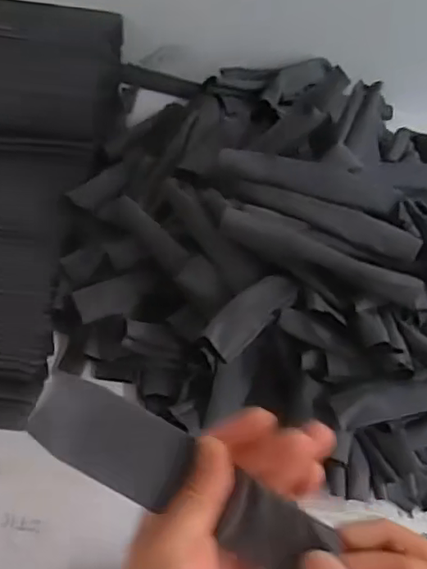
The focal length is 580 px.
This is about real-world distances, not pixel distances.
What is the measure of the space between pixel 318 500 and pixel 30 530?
0.256m

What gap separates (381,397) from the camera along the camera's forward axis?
1.642 feet

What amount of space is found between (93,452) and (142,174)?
0.442 m

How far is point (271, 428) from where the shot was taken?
0.306 meters

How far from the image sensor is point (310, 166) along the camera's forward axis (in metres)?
0.598

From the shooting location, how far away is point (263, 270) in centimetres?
54.8

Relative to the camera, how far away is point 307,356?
1.729ft

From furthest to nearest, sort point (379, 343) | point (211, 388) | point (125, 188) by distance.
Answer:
point (125, 188) > point (211, 388) > point (379, 343)

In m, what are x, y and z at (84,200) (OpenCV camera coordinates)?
(-0.145, -0.094, 0.649)

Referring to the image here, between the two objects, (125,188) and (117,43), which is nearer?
(125,188)

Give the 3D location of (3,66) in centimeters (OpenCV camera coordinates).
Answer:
(-27.7, -28.8, 76.4)

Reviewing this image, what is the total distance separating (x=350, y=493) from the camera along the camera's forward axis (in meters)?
0.540

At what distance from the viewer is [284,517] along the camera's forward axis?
0.306 metres

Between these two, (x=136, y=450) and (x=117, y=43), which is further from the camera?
(x=117, y=43)

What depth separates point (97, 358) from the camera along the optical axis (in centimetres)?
58.0

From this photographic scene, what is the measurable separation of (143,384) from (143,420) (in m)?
0.261

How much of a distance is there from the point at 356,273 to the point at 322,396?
0.114 metres

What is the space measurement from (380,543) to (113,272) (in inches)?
15.48

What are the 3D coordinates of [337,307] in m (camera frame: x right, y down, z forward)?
(0.112, 0.021, 0.533)

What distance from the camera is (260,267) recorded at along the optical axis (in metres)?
0.547

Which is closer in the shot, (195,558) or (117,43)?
(195,558)

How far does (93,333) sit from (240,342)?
6.27 inches

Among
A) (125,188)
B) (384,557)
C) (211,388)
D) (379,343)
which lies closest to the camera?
(384,557)
